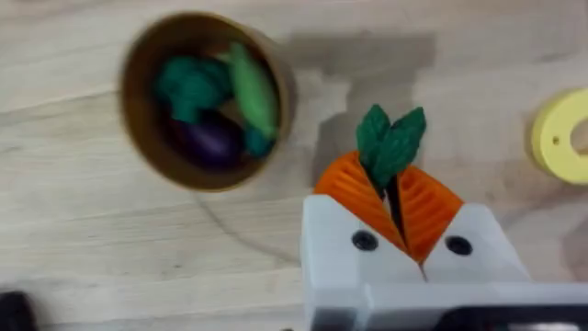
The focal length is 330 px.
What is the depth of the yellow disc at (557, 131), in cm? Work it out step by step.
Real size ≈ 8.2 cm
Endpoints: (557, 95), (557, 177)
Size in pixels = 177 − 95 = 82 px
Depth = focal length × real size / size in pixels = 330 × 8.2 / 82 = 33.0 cm
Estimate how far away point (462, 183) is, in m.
0.351
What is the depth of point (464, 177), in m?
0.350
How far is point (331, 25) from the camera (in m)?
0.346
